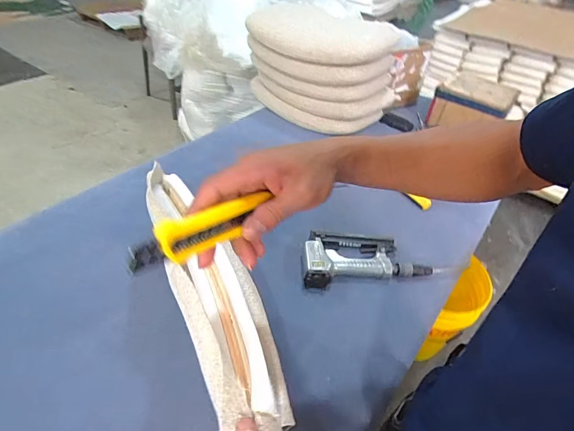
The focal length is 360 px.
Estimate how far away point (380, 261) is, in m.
0.689
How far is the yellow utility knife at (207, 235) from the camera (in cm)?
26.8
